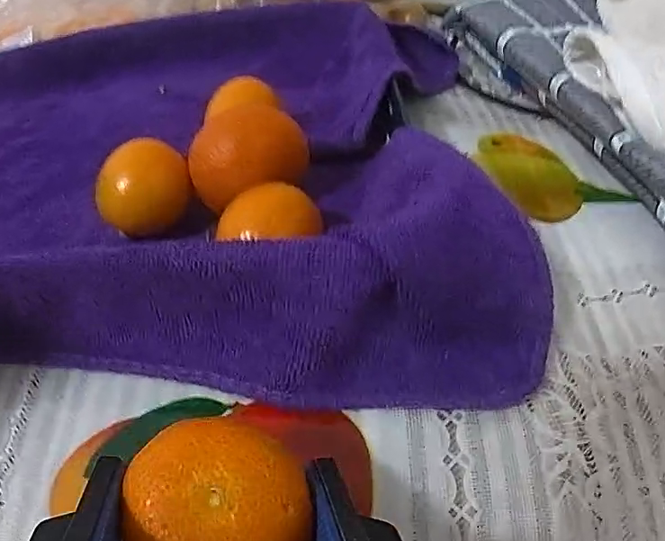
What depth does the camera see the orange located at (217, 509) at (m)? ~0.090 meters.
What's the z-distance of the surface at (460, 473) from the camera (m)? ~0.128 meters.
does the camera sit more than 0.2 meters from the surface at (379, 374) No.
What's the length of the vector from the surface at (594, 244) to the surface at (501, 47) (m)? ~0.116 meters.
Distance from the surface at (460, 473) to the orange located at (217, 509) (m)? ~0.065 meters.
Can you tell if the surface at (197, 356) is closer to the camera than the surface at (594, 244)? Yes.
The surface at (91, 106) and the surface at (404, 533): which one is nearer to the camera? The surface at (404, 533).
